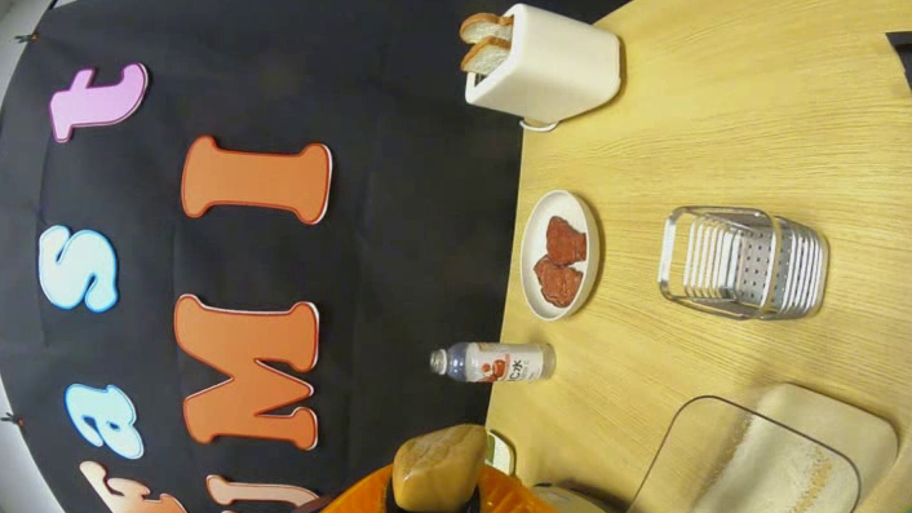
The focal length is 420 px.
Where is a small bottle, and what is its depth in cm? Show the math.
Position in the image: (494, 363)
Edges: (430, 363), (554, 363)
Apparent span = 554 − 430 = 124 px
Actual span ≈ 18.4 cm
Depth = focal length × actual span / apparent span = 420 × 18.4 / 124 = 62.3 cm
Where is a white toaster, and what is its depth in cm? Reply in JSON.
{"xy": [548, 66], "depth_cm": 39.4}
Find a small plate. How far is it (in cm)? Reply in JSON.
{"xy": [588, 259], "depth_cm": 49.4}
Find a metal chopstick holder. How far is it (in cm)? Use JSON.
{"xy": [744, 261], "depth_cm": 25.3}
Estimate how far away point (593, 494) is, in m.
0.453
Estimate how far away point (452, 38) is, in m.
0.710
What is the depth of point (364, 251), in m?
0.767
